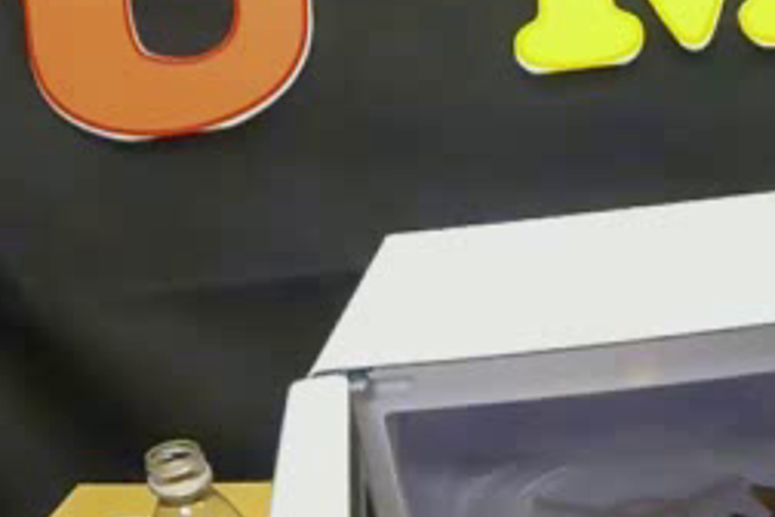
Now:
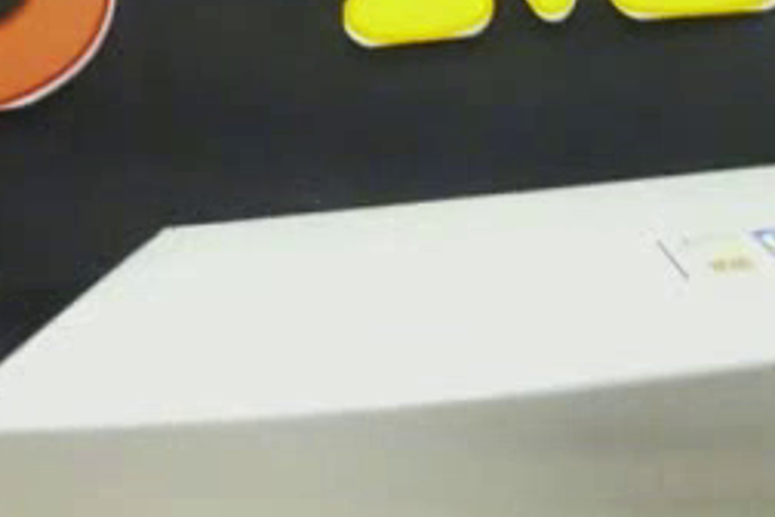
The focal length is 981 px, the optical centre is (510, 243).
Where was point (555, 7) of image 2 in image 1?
[696, 38]
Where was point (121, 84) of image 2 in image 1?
[315, 106]
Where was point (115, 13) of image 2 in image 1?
[312, 45]
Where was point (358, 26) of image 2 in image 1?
[527, 55]
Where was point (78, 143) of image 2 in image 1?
[275, 158]
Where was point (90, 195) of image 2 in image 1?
[290, 205]
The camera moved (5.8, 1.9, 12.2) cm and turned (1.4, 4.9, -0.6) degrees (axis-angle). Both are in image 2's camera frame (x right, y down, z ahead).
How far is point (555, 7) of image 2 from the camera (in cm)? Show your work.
Same point in image 1: (696, 38)
Lens distortion: too large to triangulate
Depth by eye ≈ 70.2 cm
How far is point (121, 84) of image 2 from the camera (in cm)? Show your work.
Same point in image 1: (315, 106)
Lens distortion: too large to triangulate
Depth by eye ≈ 66.0 cm
